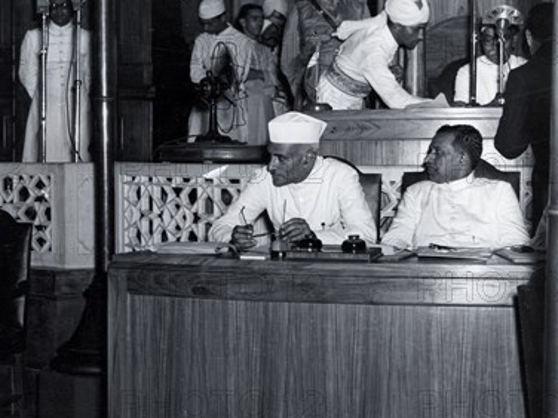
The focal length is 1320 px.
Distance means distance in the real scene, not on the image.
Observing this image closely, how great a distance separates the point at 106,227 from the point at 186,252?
1.10 m

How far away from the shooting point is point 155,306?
4.92 meters

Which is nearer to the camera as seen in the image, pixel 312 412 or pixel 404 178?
pixel 312 412

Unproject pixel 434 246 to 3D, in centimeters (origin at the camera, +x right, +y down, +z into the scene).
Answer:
(60, 15, 515)

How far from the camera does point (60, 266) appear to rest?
837cm

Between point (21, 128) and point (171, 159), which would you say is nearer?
point (171, 159)

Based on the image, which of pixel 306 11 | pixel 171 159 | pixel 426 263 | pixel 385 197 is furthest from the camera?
pixel 306 11

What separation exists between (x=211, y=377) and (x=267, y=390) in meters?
0.22

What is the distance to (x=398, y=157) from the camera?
7.41m

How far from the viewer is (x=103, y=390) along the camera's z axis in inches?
250

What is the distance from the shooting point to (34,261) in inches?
333

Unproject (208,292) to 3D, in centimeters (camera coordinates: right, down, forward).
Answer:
(-26, 31, 483)

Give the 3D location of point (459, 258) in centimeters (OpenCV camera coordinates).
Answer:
(65, 18, 472)

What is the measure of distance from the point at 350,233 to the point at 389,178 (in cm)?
127

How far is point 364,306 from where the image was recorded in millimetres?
4665

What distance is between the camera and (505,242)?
6.26 meters

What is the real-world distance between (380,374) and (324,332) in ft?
0.81

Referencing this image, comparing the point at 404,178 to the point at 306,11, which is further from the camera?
the point at 306,11

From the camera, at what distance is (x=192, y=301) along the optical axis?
486cm

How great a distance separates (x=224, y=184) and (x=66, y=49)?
11.6 feet

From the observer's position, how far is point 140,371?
4.94 metres

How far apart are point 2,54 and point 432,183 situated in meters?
6.25

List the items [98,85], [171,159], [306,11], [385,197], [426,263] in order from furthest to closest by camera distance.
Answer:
1. [306,11]
2. [171,159]
3. [385,197]
4. [98,85]
5. [426,263]
